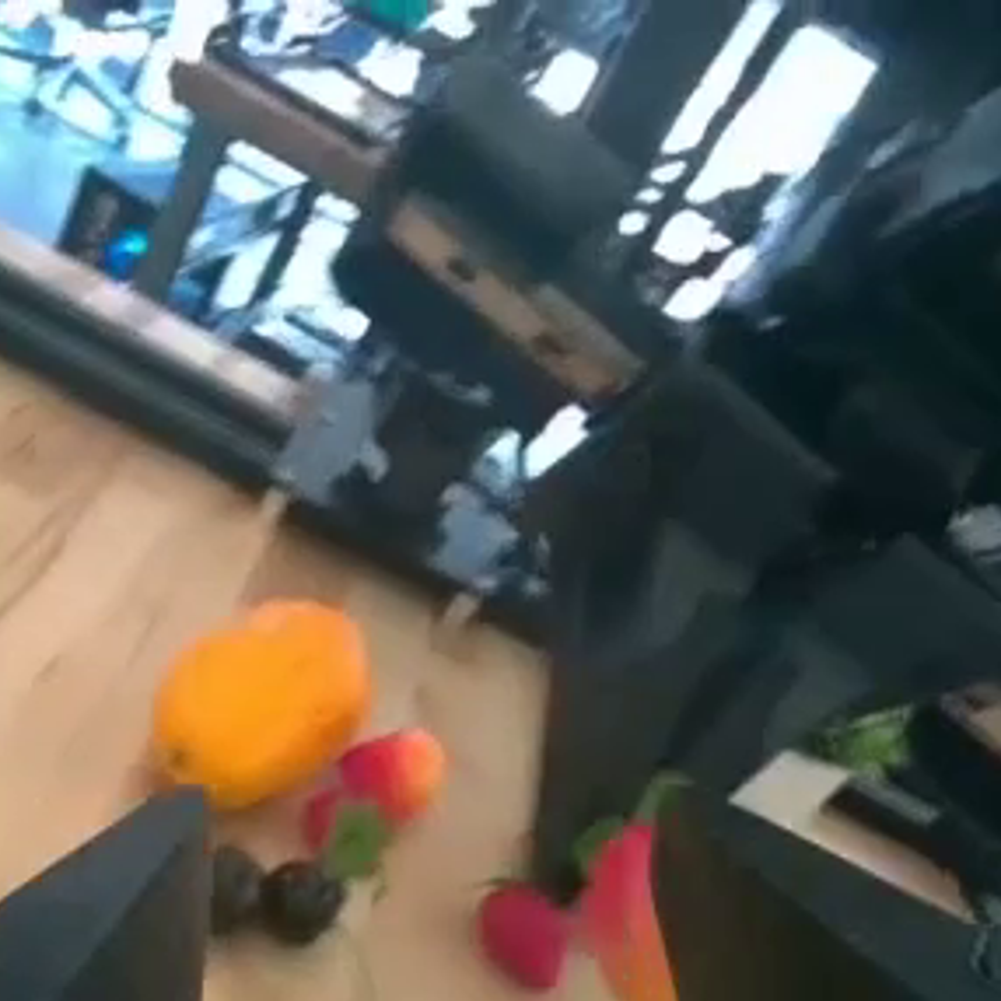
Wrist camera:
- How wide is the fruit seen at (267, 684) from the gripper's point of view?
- around 5.6 centimetres
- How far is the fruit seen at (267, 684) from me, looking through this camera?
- around 36.2 centimetres
